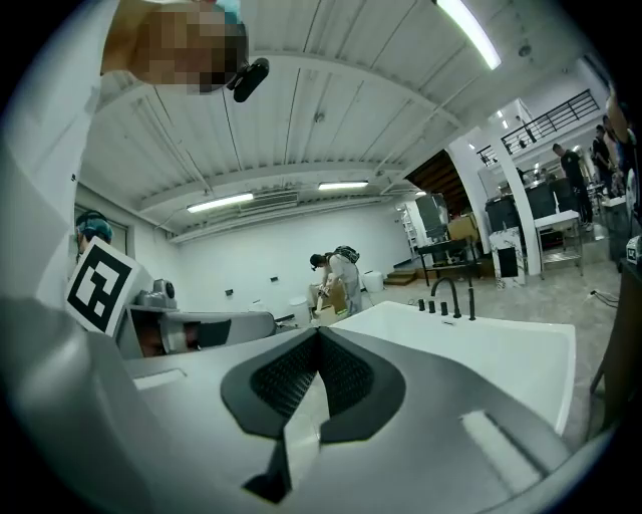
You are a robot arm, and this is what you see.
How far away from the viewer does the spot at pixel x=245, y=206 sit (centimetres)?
Approximately 273 cm.
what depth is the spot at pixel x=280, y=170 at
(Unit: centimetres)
The camera is 218 cm from the spot at pixel x=280, y=170.
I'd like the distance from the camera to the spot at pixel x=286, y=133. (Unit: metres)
It's about 1.62 m away.
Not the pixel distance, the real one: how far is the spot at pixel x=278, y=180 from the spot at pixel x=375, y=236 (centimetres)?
Somewhere around 318 cm.
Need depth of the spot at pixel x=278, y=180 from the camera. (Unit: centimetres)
That's 261 cm.
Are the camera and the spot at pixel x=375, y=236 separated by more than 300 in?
nope
